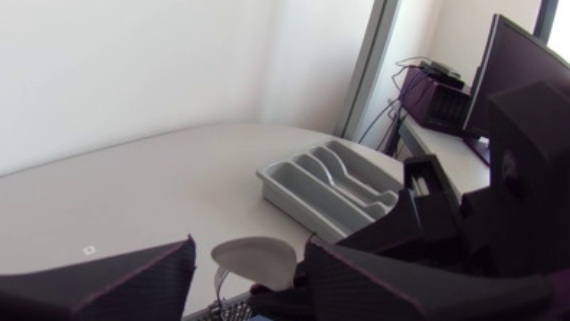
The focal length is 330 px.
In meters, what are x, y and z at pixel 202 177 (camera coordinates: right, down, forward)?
(-0.169, 0.035, 0.651)

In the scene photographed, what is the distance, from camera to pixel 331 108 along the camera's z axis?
4.332 feet

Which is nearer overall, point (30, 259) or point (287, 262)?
point (287, 262)

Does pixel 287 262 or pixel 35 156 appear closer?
pixel 287 262

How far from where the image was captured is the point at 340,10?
1.038m

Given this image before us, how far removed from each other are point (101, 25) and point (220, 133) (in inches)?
16.12

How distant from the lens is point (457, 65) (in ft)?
5.862

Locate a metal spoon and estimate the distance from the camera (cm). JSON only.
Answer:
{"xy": [251, 261], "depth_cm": 11.4}

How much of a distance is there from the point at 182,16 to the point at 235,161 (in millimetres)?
350

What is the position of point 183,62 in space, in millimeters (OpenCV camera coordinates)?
(-233, -230, 712)

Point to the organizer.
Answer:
[334, 184]

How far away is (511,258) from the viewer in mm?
90

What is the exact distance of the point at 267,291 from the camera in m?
0.128

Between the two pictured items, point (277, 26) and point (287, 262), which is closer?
point (287, 262)

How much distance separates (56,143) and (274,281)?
0.650m

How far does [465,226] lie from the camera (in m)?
0.112

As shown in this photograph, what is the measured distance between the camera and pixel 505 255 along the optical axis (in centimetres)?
9.3

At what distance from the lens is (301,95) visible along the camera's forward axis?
112.7 centimetres

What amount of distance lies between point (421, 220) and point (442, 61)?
6.838ft
